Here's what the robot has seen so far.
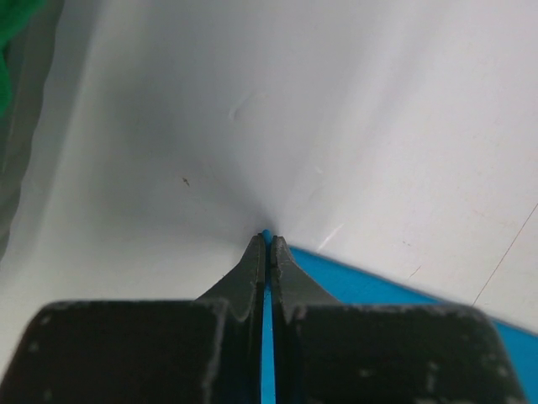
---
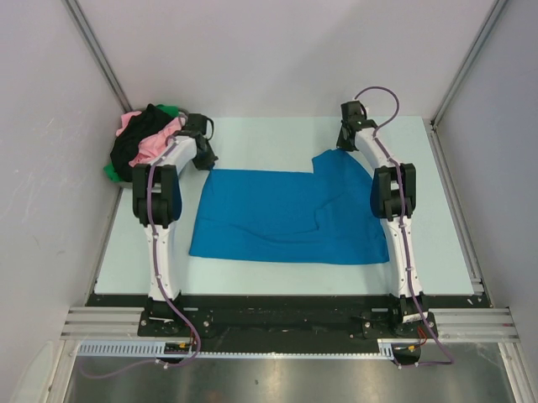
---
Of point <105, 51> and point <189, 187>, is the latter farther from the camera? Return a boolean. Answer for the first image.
True
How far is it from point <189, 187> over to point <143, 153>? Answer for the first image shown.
2.2 centimeters.
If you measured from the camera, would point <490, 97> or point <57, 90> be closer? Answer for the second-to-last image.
Point <57, 90>.
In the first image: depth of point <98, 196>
13.3 centimeters.
